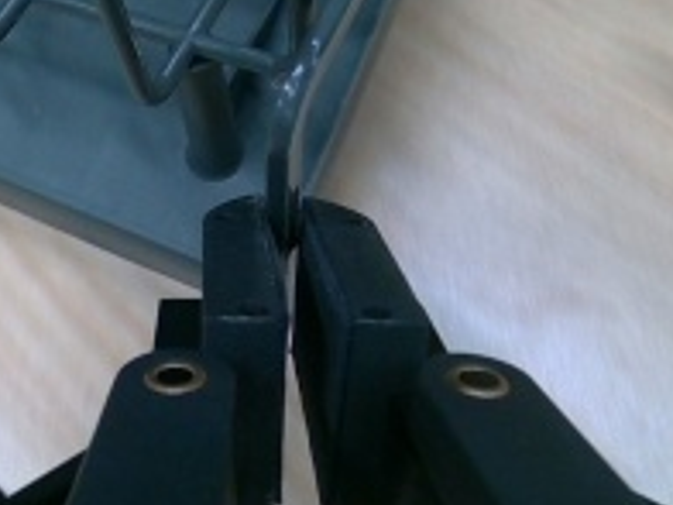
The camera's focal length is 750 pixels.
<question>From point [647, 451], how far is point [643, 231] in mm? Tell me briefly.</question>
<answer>~38 millimetres</answer>
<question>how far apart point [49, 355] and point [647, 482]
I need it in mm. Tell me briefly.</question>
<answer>About 97 millimetres.</answer>
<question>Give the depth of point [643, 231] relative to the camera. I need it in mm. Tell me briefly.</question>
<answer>Point [643, 231] sits about 138 millimetres away.</answer>
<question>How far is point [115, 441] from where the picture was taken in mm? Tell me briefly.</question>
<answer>About 61 millimetres.</answer>
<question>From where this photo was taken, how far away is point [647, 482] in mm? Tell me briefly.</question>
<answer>The depth is 121 millimetres.</answer>
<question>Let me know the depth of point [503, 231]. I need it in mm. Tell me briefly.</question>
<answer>It's 137 millimetres away.</answer>
